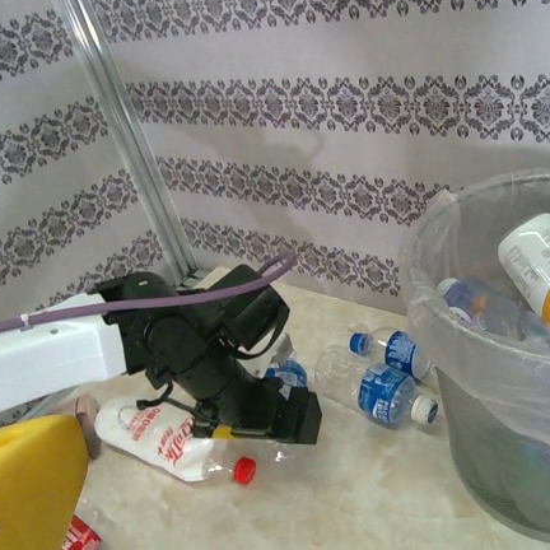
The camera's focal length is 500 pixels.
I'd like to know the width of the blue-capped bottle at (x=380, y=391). 2.6 inches
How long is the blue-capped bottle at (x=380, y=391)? 6.5 inches
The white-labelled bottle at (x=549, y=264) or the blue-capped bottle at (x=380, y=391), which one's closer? the white-labelled bottle
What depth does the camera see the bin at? 13.5 inches
